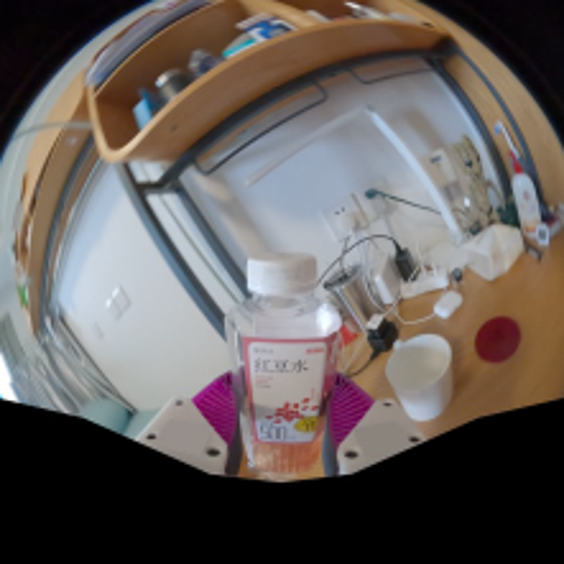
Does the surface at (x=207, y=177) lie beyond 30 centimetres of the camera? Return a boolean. True
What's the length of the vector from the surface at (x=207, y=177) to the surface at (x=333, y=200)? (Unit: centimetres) Approximately 31.5 centimetres.
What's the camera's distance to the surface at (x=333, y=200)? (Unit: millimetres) Around 476 millimetres.
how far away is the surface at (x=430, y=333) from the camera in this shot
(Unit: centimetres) About 30.7 centimetres.
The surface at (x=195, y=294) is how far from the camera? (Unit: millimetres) About 368 millimetres from the camera.
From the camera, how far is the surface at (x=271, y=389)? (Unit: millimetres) Looks like 101 millimetres.
